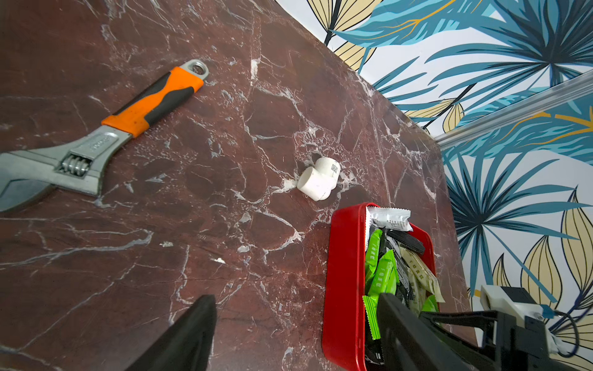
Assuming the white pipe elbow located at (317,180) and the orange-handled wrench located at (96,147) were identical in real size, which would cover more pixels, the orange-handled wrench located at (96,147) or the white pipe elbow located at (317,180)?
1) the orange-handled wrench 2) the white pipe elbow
1) the orange-handled wrench
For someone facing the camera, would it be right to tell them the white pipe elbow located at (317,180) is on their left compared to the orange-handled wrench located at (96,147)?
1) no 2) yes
2) yes
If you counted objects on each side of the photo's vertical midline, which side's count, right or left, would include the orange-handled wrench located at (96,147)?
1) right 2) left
2) left
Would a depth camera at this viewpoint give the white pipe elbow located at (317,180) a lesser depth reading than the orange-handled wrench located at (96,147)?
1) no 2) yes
1) no
